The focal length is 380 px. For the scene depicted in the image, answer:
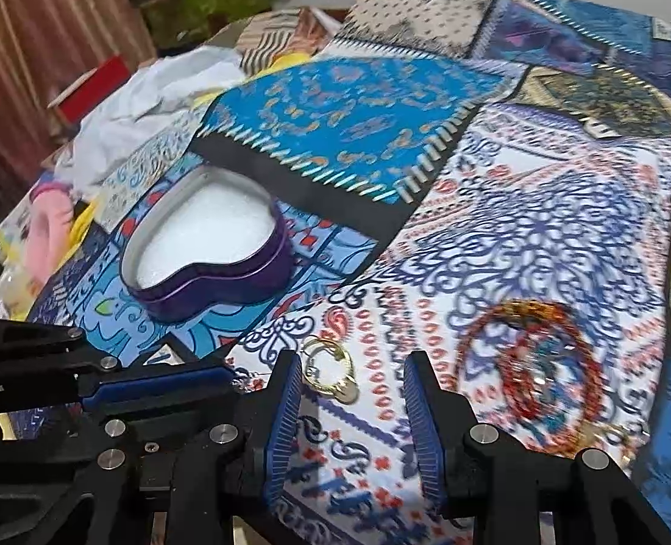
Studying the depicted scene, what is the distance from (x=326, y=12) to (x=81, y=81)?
2.518ft

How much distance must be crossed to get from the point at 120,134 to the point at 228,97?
1.505 ft

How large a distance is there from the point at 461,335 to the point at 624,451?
0.079 meters

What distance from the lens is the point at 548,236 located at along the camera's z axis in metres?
0.145

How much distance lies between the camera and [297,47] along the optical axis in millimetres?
843

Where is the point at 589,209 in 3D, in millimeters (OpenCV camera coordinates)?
(120, -30, 148)

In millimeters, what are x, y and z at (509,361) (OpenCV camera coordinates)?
(63, 32, 124)

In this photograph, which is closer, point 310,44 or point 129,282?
point 129,282

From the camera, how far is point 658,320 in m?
0.117

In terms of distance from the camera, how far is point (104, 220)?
35.3 centimetres

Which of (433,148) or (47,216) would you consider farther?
(47,216)

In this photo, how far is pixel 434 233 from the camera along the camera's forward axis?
202 millimetres

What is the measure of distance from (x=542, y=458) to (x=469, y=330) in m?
0.070

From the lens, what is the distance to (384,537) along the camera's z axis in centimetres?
8.9

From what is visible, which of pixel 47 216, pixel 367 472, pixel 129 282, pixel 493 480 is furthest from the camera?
pixel 47 216

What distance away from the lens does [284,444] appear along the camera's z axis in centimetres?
8.7

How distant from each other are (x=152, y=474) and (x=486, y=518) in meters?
0.067

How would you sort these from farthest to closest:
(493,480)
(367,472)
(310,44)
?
(310,44)
(367,472)
(493,480)

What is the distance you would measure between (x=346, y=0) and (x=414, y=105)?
145.5cm

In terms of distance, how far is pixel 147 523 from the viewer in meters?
0.060

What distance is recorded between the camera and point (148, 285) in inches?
7.46

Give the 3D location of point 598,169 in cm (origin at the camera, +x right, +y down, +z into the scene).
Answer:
(14.5, -5.7, 16.6)

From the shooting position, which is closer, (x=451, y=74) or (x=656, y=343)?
(x=656, y=343)
